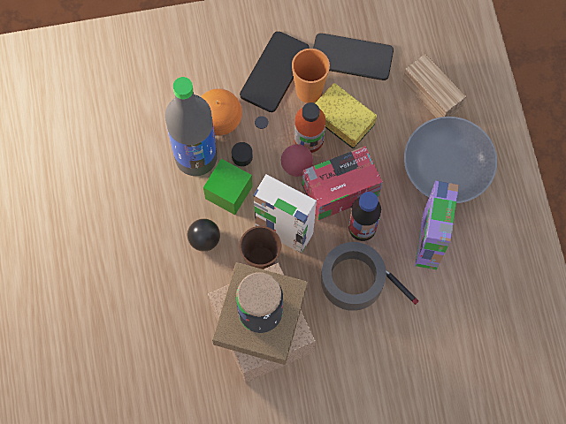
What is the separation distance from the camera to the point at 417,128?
2019 millimetres

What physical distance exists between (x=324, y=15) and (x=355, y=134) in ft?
0.864

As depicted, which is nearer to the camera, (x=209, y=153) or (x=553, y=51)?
(x=209, y=153)

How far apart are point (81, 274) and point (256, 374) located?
353mm

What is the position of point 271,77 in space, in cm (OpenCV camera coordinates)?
(-2.2, -24.5, 208.9)

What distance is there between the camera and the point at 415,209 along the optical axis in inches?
79.49

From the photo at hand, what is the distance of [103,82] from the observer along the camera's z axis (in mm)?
2093

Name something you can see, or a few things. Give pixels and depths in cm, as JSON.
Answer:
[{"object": "box", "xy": [340, 182], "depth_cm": 195.3}, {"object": "cup", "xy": [260, 246], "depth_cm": 199.2}]

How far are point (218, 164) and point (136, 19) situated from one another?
35.4 centimetres

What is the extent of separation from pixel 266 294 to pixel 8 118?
661 millimetres

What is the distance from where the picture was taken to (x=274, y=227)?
193.6 centimetres

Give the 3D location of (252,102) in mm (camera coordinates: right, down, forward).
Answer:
(-55, -199, 2074)

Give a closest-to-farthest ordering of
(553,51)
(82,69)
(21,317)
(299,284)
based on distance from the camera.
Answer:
(299,284) → (21,317) → (82,69) → (553,51)

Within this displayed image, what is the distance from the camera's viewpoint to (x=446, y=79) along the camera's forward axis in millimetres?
2037

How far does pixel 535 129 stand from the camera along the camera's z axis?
2.921m

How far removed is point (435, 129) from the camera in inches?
80.36

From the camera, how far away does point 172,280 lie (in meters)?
1.977

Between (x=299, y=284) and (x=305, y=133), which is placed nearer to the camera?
(x=299, y=284)
